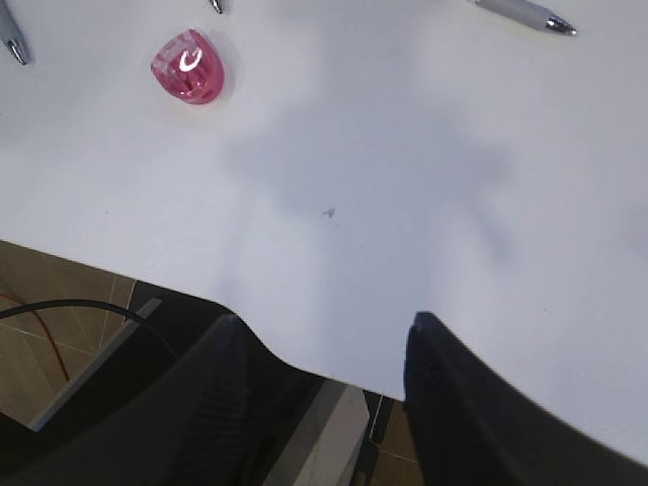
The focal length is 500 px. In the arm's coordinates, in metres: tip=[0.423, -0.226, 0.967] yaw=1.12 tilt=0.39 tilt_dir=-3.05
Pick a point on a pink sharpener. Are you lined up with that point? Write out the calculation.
Pink sharpener: pixel (189, 66)
Spot straight below the gripper: (378, 236)
Offset right in the image ~ -0.110 m
Offset up in the image ~ 0.101 m
Image right, in the arm's axes = (cos(yaw), sin(yaw)) = (cos(1.12), sin(1.12)) = (0.436, 0.900)
Image up, in the arm's axes = (-sin(yaw), cos(yaw)) = (-0.900, 0.436)
Move = offset right * image right + offset up * image up = -0.110 * (0.436, 0.900) + 0.101 * (-0.900, 0.436) = (-0.139, -0.055) m
New position = tip + move = (0.423, -0.226) + (-0.139, -0.055) = (0.284, -0.281) m
Distance to move = sqrt((-0.139)**2 + (-0.055)**2) = 0.149 m
Lined up (within 0.02 m)? 0.149 >= 0.02, so no
